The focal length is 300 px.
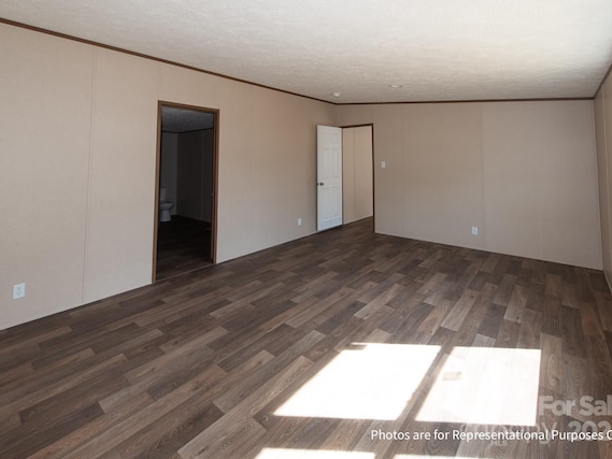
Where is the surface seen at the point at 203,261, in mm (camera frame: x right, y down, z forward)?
(-1463, 462, 4352)

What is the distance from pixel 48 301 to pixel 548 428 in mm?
3834

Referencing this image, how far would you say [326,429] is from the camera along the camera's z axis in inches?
62.6

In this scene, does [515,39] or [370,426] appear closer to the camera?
[370,426]

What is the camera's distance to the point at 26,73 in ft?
8.36

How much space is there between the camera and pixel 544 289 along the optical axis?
338 cm

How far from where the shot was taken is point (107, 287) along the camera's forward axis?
3187 millimetres

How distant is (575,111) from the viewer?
13.3 feet

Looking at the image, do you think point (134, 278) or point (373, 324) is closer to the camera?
point (373, 324)

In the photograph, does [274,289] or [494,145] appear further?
[494,145]

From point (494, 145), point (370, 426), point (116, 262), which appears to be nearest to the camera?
point (370, 426)

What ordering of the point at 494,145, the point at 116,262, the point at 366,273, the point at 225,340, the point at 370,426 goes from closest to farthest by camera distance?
the point at 370,426 → the point at 225,340 → the point at 116,262 → the point at 366,273 → the point at 494,145

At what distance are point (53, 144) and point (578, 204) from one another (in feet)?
20.1

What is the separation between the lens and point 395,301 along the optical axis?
122 inches

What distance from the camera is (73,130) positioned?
9.32ft

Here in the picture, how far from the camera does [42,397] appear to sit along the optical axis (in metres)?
1.81

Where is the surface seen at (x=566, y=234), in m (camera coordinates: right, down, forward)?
(3.59, 0.07, 4.21)

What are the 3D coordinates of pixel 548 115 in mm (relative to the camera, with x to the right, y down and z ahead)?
(3362, -1584, 4238)

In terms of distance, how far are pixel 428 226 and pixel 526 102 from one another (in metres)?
2.28

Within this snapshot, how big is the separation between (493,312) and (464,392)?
1312 mm

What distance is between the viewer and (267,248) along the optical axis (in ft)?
16.4

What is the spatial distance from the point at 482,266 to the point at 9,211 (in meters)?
5.21

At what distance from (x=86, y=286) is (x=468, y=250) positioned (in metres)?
5.16
